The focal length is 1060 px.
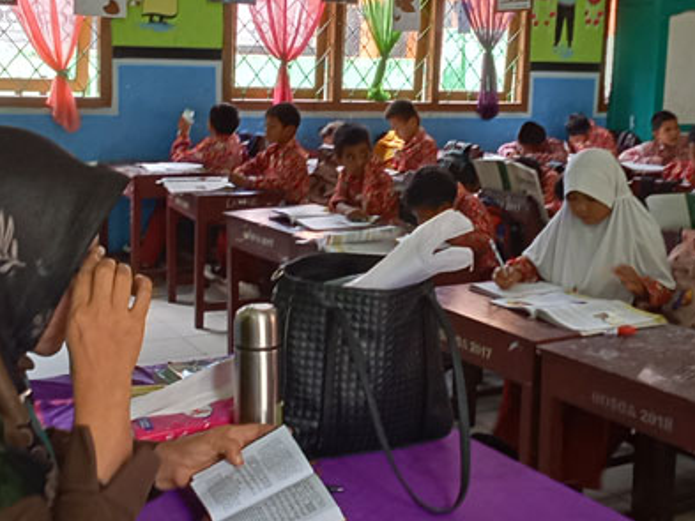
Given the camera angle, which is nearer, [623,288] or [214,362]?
[214,362]

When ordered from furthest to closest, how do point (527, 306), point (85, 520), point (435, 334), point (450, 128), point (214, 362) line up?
1. point (450, 128)
2. point (527, 306)
3. point (214, 362)
4. point (435, 334)
5. point (85, 520)

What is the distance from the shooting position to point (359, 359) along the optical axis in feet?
5.22

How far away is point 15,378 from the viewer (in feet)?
3.99

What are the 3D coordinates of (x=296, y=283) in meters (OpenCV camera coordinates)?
(-0.08, 0.04, 1.64)

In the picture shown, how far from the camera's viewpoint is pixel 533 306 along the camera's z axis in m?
2.84

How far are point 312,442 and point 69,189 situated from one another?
2.18 ft

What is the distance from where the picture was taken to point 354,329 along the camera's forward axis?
5.27ft

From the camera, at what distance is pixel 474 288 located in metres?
3.15

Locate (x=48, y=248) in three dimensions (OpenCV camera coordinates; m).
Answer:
(-0.32, -0.01, 1.16)

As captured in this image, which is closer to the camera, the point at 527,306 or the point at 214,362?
the point at 214,362

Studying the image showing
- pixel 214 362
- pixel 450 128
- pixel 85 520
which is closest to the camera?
pixel 85 520

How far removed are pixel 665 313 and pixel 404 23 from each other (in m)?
4.96

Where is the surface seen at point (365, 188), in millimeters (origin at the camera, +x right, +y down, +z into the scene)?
(82, -333, 4866)

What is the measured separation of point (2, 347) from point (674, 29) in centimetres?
821

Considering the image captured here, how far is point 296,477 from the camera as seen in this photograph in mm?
1508

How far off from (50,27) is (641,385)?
5202mm

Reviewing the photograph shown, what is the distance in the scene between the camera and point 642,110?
28.4ft

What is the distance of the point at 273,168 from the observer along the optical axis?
575 centimetres

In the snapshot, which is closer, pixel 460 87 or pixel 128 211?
pixel 128 211

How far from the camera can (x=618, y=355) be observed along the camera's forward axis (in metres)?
2.43

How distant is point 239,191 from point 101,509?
4.23 metres

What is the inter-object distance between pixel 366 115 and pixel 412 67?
57 cm
